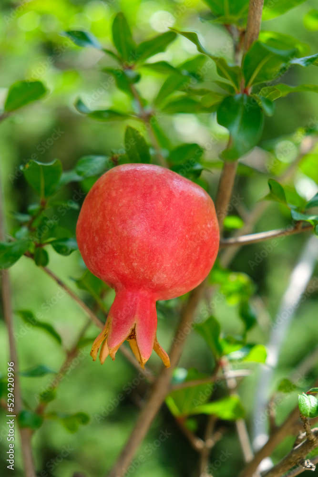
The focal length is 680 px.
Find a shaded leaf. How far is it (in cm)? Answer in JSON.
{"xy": [240, 124], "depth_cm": 33.9}
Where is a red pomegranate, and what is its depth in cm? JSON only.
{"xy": [145, 248], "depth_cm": 30.4}
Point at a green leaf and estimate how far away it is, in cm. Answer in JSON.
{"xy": [219, 60], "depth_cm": 33.8}
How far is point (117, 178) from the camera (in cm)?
31.5
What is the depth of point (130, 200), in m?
0.31
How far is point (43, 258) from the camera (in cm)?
39.1
